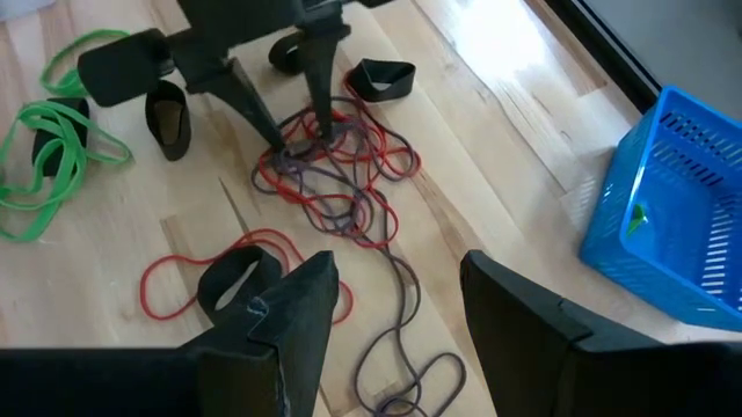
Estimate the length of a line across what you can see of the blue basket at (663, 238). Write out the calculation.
True span ≈ 15.0 cm
Opposite edges: (655, 306), (721, 115)
Apparent span = √((721 − 655)² + (306 − 115)²) = 202 px
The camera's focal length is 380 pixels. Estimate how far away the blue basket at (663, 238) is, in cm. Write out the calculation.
Distance from the camera = focal length × true span ÷ apparent span = 380 × 15.0 ÷ 202 = 28.2 cm
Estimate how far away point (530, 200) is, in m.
0.286
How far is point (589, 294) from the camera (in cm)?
26.5
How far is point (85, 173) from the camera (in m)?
0.238
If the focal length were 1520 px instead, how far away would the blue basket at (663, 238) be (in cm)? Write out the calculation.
Distance from the camera = focal length × true span ÷ apparent span = 1520 × 15.0 ÷ 202 = 112.9 cm
